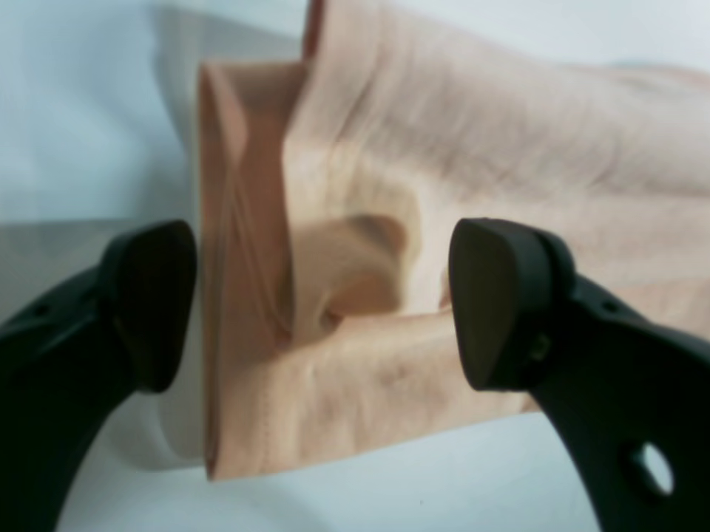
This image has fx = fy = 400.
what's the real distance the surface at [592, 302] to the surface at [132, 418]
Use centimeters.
13cm
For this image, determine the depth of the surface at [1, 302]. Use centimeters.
10cm
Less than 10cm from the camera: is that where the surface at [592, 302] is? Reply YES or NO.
YES
